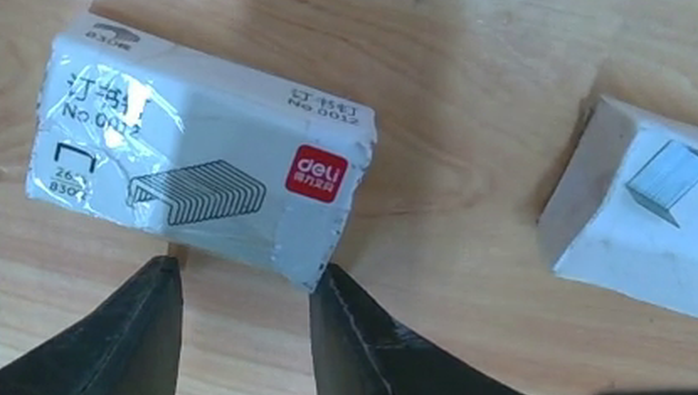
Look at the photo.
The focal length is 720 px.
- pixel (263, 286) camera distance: 15.3 centimetres
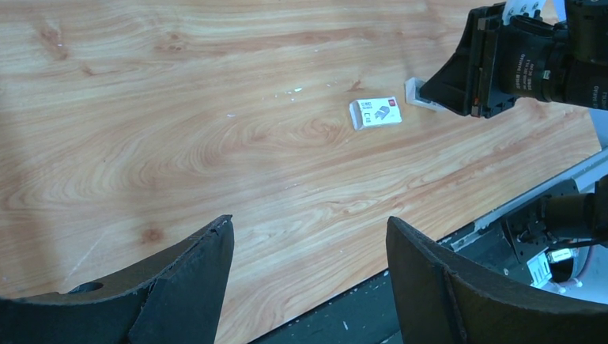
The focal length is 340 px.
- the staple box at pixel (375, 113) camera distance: 37.4 centimetres
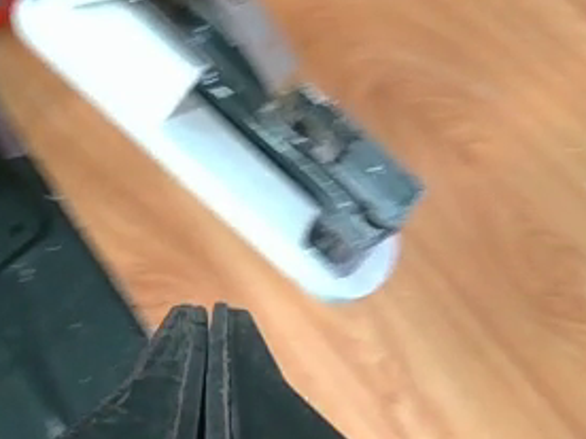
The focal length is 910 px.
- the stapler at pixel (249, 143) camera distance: 19.8 centimetres
